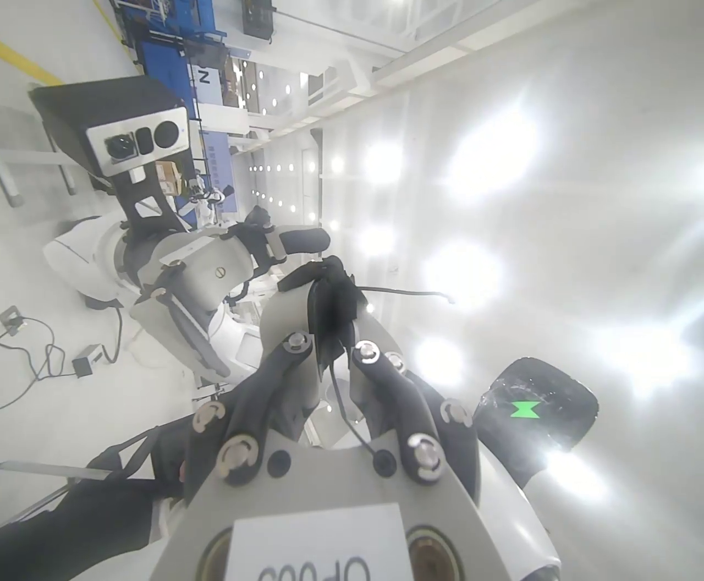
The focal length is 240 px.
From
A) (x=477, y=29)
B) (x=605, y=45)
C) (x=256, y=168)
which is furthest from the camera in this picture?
(x=256, y=168)

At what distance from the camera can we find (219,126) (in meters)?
5.384

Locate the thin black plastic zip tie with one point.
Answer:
[407,292]

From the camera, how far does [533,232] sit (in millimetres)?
3076

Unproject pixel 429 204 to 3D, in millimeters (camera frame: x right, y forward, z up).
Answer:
(1551, 4167, 1423)

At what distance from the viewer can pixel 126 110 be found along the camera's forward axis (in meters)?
0.135

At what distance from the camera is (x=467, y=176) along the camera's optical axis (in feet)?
11.889

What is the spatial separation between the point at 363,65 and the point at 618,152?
4267 millimetres

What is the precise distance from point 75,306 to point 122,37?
4.757 m

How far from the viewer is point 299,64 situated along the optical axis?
498.2 centimetres

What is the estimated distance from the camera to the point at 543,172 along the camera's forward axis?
2.903m

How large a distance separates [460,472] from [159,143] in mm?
224

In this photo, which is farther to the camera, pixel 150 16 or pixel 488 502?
pixel 150 16

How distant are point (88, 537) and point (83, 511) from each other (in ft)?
0.223

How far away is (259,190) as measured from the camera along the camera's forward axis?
7355 mm

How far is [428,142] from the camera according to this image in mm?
4036

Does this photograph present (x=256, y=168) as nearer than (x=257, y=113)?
No

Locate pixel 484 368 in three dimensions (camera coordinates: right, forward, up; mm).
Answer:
(2366, 3969, -1288)
